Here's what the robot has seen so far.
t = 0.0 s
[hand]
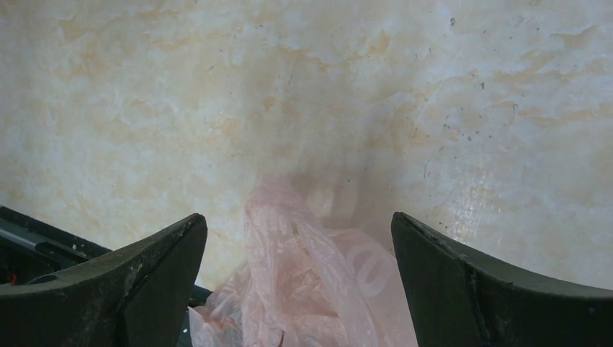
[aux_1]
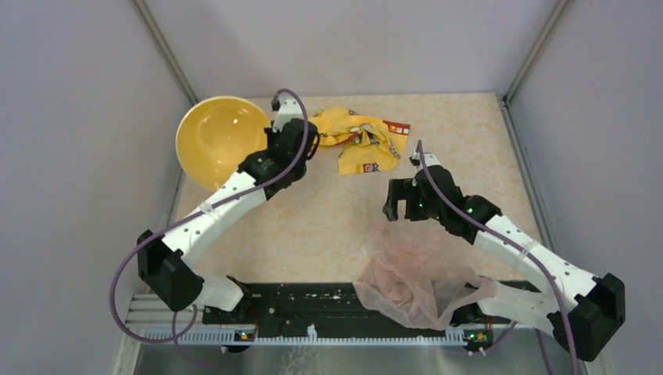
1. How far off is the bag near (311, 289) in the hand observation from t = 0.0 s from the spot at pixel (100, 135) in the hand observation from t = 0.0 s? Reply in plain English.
Going straight from the spot at pixel (100, 135) in the hand observation from t = 0.0 s to the bag near (311, 289) in the hand observation from t = 0.0 s covers 29.6 centimetres.
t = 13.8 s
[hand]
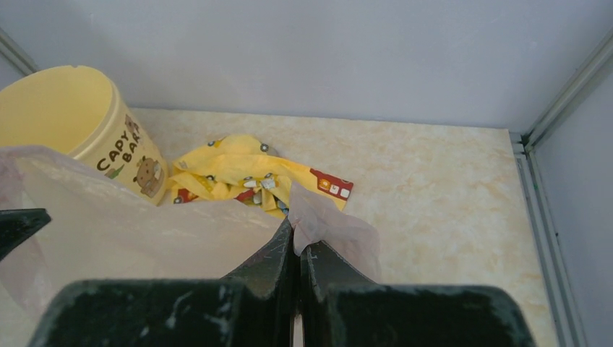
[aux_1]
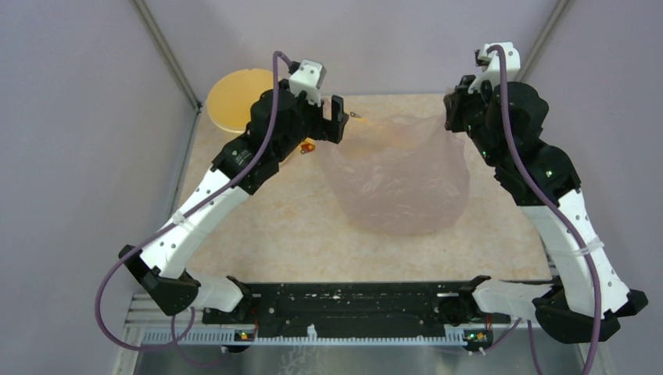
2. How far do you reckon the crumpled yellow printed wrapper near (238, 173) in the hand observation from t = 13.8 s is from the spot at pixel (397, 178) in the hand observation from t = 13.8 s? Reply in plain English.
A straight line from the crumpled yellow printed wrapper near (238, 173) in the hand observation from t = 13.8 s to the spot at pixel (397, 178) in the hand observation from t = 13.8 s would be 33.2 centimetres long.
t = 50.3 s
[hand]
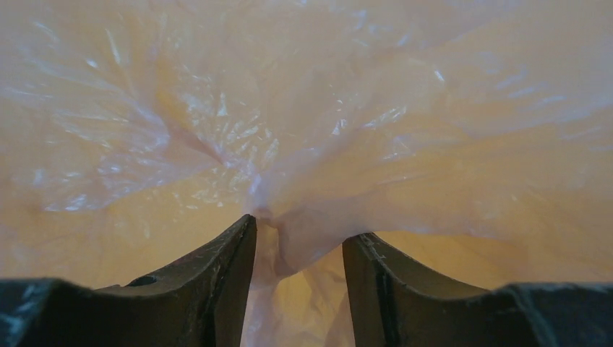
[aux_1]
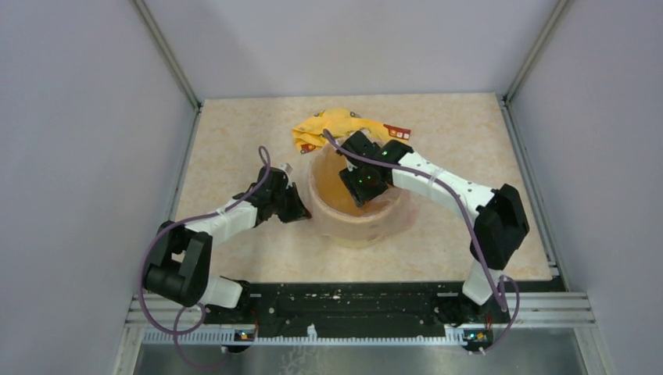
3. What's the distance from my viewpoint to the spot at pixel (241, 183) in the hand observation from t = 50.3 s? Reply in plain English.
From the lens, the spot at pixel (241, 183) in the hand observation from t = 50.3 s is about 15.5 centimetres away.
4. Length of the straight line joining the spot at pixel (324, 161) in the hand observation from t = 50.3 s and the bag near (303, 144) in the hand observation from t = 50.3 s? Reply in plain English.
The 3D distance between the spot at pixel (324, 161) in the hand observation from t = 50.3 s and the bag near (303, 144) in the hand observation from t = 50.3 s comes to 1.3 centimetres.
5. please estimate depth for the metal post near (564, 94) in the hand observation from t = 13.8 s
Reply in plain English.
The depth of the metal post near (564, 94) in the hand observation from t = 13.8 s is 59.7 centimetres.
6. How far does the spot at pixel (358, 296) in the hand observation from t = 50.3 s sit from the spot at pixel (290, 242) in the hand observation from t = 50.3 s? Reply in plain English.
The vector from the spot at pixel (290, 242) in the hand observation from t = 50.3 s to the spot at pixel (358, 296) in the hand observation from t = 50.3 s has a length of 5.5 centimetres.
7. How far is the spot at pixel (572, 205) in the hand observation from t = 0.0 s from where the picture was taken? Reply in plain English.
From where the picture was taken, the spot at pixel (572, 205) in the hand observation from t = 0.0 s is about 23.7 centimetres away.
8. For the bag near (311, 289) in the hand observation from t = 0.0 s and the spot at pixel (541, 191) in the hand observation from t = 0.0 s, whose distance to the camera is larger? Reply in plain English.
Of the bag near (311, 289) in the hand observation from t = 0.0 s and the spot at pixel (541, 191) in the hand observation from t = 0.0 s, the more remote from the camera is the bag near (311, 289) in the hand observation from t = 0.0 s.
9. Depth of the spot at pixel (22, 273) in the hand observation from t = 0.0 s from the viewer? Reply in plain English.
Seen from the camera, the spot at pixel (22, 273) in the hand observation from t = 0.0 s lies at a depth of 40.8 centimetres.
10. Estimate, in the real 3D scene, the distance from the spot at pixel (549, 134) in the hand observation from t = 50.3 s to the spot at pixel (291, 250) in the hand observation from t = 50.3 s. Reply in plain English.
The 3D distance between the spot at pixel (549, 134) in the hand observation from t = 50.3 s and the spot at pixel (291, 250) in the hand observation from t = 50.3 s comes to 13.7 centimetres.
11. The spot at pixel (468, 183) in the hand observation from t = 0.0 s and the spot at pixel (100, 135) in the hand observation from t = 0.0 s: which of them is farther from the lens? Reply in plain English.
As for the spot at pixel (468, 183) in the hand observation from t = 0.0 s and the spot at pixel (100, 135) in the hand observation from t = 0.0 s, the farther away is the spot at pixel (100, 135) in the hand observation from t = 0.0 s.
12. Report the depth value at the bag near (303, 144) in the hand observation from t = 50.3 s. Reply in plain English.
In camera coordinates, the bag near (303, 144) in the hand observation from t = 50.3 s has a depth of 15.0 centimetres.
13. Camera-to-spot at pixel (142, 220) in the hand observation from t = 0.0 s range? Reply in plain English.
The z-distance from the camera to the spot at pixel (142, 220) in the hand observation from t = 0.0 s is 35.5 centimetres.
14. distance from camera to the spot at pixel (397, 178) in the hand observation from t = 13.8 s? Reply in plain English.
From the lens, the spot at pixel (397, 178) in the hand observation from t = 13.8 s is about 66.2 centimetres away.
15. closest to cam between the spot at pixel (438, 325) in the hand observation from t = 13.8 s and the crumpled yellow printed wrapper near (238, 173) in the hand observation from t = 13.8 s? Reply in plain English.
Looking at the spot at pixel (438, 325) in the hand observation from t = 13.8 s and the crumpled yellow printed wrapper near (238, 173) in the hand observation from t = 13.8 s, what sits nearer the lens is the spot at pixel (438, 325) in the hand observation from t = 13.8 s.
